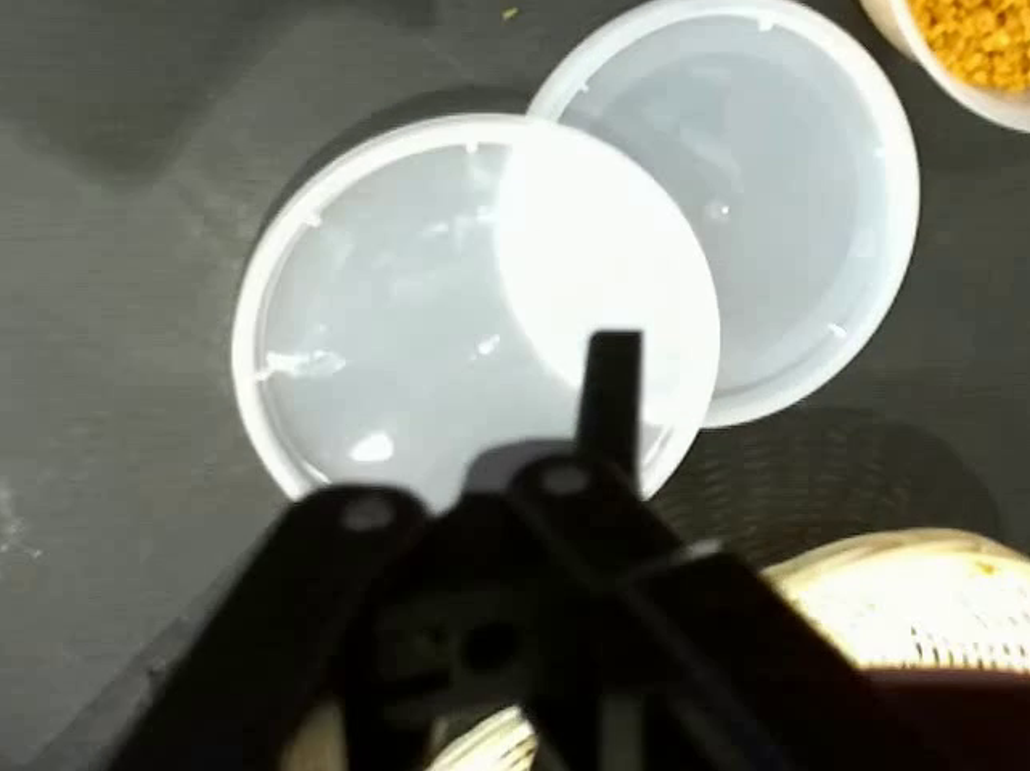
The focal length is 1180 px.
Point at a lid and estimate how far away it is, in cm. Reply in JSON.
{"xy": [482, 240], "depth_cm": 29.4}
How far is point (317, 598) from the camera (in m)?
0.100
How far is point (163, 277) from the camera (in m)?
0.279
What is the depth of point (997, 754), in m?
0.083
